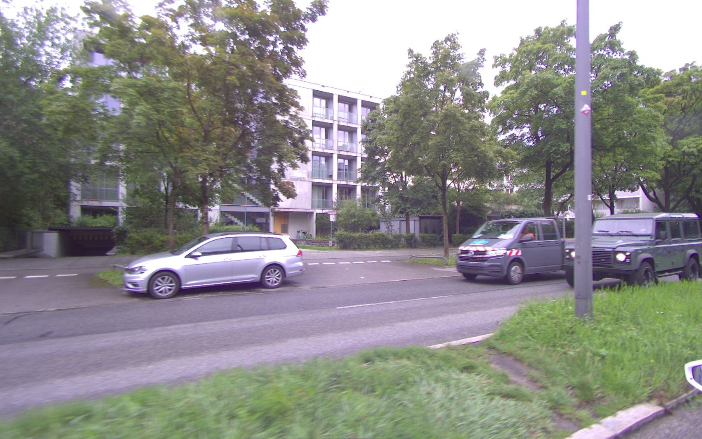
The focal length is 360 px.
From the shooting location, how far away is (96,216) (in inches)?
1090

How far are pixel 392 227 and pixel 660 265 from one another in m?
19.5

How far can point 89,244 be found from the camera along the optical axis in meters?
27.6

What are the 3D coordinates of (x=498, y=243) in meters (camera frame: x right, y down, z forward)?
(4.40, 0.62, 10.92)

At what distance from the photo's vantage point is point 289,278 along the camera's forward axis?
10.9m

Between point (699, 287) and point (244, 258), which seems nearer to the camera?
point (699, 287)

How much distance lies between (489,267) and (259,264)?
6.79 metres

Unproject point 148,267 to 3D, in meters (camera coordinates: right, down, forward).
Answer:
(-4.74, 1.00, 8.30)

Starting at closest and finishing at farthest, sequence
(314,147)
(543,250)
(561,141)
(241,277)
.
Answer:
(241,277) < (543,250) < (561,141) < (314,147)

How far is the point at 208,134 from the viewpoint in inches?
541

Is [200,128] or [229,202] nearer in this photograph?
[200,128]

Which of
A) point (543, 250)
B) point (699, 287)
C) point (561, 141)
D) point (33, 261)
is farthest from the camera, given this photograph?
point (561, 141)

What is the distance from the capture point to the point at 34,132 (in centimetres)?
1322

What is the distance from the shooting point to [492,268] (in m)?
11.0

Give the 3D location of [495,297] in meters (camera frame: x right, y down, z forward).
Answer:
(3.13, 1.59, 7.93)

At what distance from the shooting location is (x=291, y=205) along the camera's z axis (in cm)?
3604

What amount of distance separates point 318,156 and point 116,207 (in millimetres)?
18992

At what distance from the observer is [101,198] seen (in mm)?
29112

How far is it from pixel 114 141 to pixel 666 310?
15.1m

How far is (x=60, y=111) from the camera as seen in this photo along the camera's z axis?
9.43 metres

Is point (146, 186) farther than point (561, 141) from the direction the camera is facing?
Yes

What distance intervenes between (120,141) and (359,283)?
9.77 m

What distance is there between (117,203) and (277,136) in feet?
79.5
